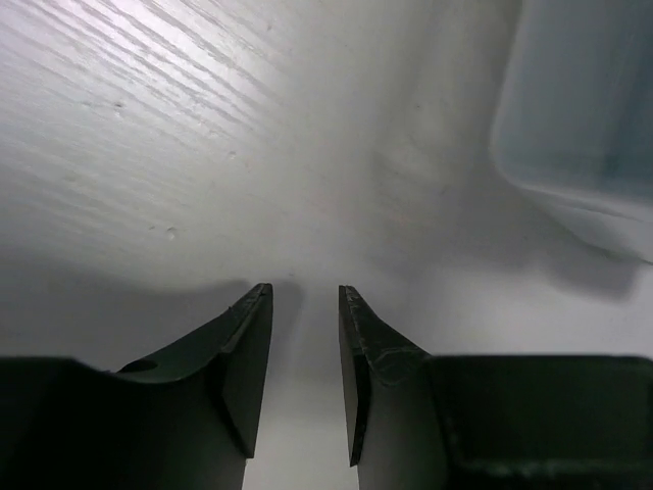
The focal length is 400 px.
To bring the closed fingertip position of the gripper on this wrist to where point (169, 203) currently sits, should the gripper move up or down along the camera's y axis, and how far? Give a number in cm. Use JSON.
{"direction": "up", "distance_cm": 3.2}

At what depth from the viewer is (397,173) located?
0.19 meters

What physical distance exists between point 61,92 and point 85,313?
67 mm

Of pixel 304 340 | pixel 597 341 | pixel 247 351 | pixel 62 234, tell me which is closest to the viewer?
pixel 247 351

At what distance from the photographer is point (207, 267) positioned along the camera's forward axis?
0.488ft

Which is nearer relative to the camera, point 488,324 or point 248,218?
point 248,218

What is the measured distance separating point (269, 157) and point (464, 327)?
0.18 metres

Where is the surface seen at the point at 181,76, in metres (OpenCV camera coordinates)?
(-0.044, -0.055, 0.126)

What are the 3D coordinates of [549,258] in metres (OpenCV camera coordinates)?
(0.178, 0.008, 0.307)

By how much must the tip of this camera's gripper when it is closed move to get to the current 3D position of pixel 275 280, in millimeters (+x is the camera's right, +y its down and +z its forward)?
(-13, -4, 19)

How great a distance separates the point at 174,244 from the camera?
14.0cm

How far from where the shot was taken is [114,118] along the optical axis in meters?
0.12

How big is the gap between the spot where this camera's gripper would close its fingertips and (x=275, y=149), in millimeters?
55

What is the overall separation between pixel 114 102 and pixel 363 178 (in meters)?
0.10

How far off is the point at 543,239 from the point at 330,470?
0.714ft

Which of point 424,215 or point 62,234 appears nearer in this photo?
point 62,234

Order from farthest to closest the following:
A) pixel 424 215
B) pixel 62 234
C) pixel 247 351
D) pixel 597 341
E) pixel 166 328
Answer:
pixel 597 341, pixel 424 215, pixel 166 328, pixel 62 234, pixel 247 351

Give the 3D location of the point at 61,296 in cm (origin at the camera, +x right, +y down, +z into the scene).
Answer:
(-8.0, 1.5, 12.3)

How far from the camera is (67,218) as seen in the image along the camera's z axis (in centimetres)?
11.9

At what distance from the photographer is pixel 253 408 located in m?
0.11

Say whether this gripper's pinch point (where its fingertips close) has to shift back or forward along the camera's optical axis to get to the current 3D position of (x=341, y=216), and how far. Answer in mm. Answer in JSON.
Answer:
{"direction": "forward", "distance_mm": 29}

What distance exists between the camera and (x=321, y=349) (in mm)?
194

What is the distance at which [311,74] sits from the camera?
151 mm

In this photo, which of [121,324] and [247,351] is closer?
[247,351]

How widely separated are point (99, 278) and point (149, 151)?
0.04 m

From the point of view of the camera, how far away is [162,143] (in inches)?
5.05

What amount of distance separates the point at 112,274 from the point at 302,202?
0.246 feet
